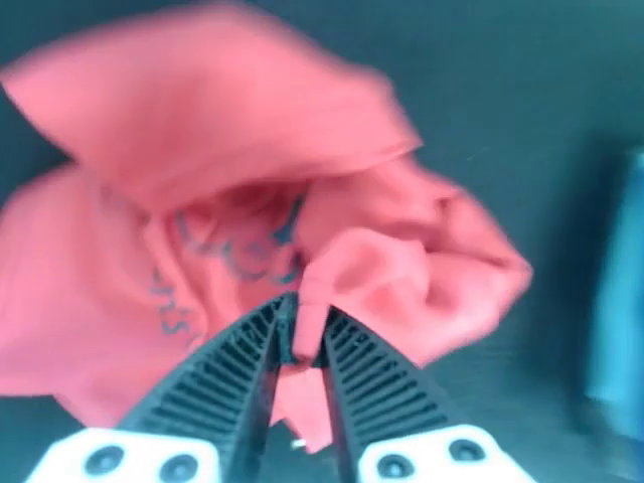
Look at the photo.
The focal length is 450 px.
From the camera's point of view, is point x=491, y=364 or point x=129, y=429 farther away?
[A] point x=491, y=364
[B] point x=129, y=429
A

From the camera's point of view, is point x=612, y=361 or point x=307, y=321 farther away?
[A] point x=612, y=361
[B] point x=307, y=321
A

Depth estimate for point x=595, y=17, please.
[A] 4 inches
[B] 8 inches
B

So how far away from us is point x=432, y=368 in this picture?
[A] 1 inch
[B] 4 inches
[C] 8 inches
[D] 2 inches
C

